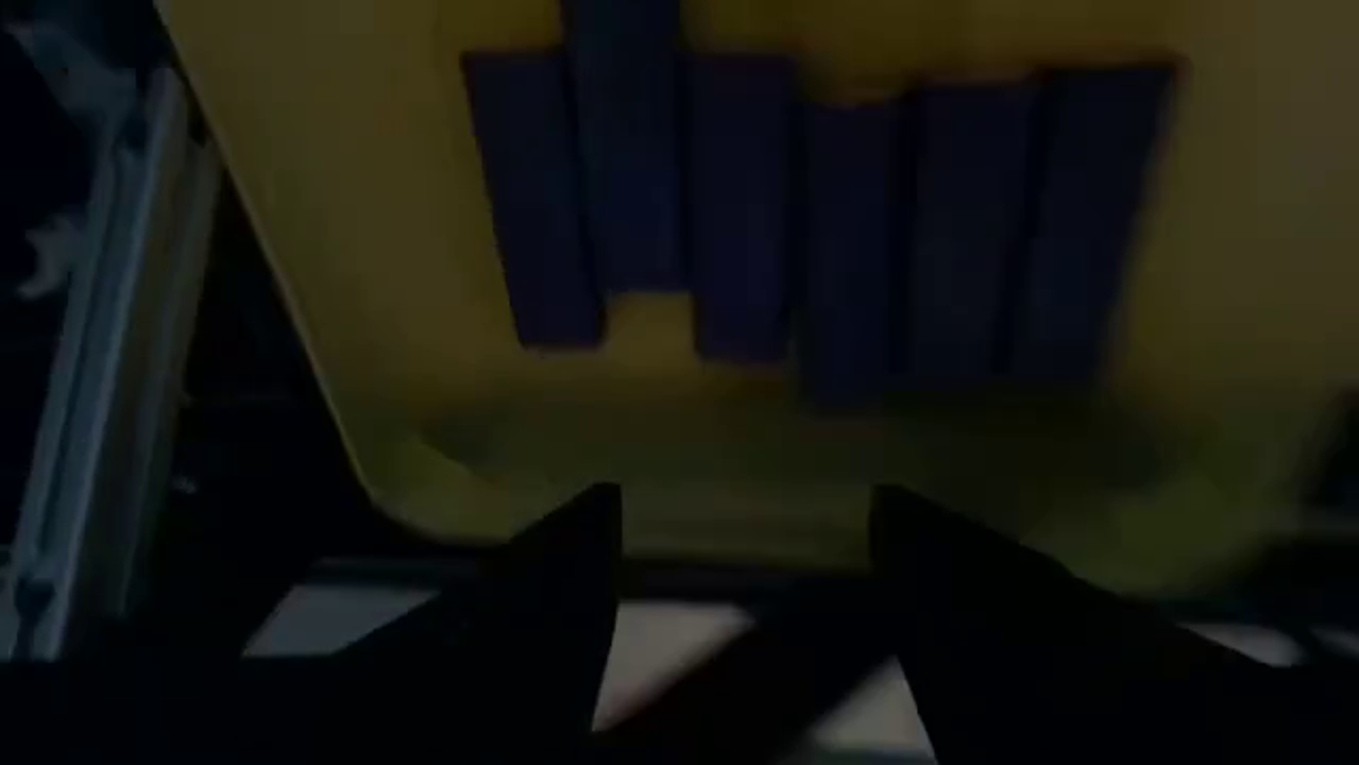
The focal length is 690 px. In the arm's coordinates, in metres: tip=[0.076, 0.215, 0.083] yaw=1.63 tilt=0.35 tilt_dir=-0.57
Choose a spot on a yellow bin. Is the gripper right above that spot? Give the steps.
Yellow bin: at (1139, 477)
Where the gripper would land: (777, 369)
Gap right in the picture ≈ 0.073 m
Gap up in the picture ≈ -0.015 m
Picture right, in the arm's axes = (cos(yaw), sin(yaw)) = (cos(1.63), sin(1.63)) = (-0.059, 0.998)
Picture up, in the arm's axes = (-sin(yaw), cos(yaw)) = (-0.998, -0.059)
Move = gap right × picture right + gap up × picture up = 0.073 × (-0.059, 0.998) + (-0.015) × (-0.998, -0.059) = (0.011, 0.074) m
Goal = tip + move = (0.076, 0.215) + (0.011, 0.074) = (0.087, 0.289) m
Length of the move = √(0.011² + 0.074²) = 0.075 m
Lined up (within 0.02 m)? 0.075 ≥ 0.02, so no
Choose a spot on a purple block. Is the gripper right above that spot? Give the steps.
Purple block: at (517, 81)
Where the gripper would land: (777, 369)
Gap right in the picture ≈ -0.046 m
Gap up in the picture ≈ 0.053 m
Picture right, in the arm's axes = (cos(yaw), sin(yaw)) = (cos(1.63), sin(1.63)) = (-0.059, 0.998)
Picture up, in the arm's axes = (-sin(yaw), cos(yaw)) = (-0.998, -0.059)
Move = gap right × picture right + gap up × picture up = -0.046 × (-0.059, 0.998) + 0.053 × (-0.998, -0.059) = (-0.050, -0.049) m
Goal = tip + move = (0.076, 0.215) + (-0.050, -0.049) = (0.026, 0.166) m
Length of the move = √((-0.050)² + (-0.049)²) = 0.070 m
Lined up (within 0.02 m)? 0.070 ≥ 0.02, so no
